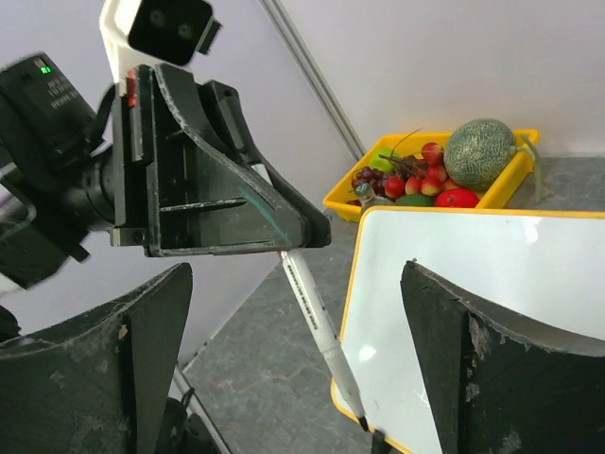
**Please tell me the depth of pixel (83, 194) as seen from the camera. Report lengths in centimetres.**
I'd estimate 24.1 centimetres.

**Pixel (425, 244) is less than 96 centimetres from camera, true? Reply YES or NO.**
YES.

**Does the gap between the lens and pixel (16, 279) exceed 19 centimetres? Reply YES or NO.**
YES.

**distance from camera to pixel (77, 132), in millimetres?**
The camera is 231 millimetres from pixel (77, 132).

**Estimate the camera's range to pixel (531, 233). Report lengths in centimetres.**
That's 34.6 centimetres.

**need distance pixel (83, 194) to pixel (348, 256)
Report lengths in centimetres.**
Estimated: 57.4 centimetres.

